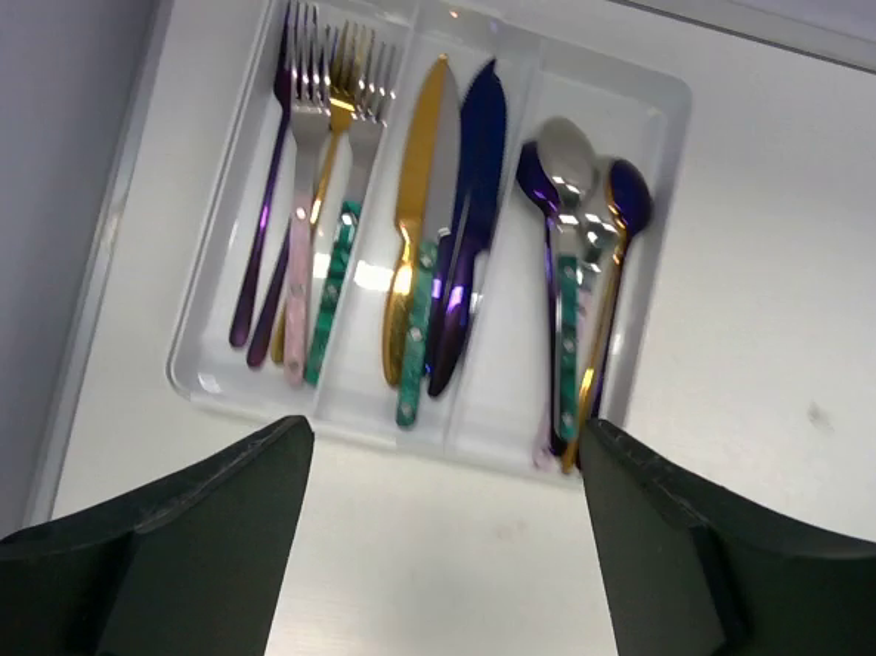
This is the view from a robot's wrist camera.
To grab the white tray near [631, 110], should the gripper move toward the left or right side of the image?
Right.
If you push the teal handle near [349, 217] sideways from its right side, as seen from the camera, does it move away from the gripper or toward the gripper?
Away from the gripper.
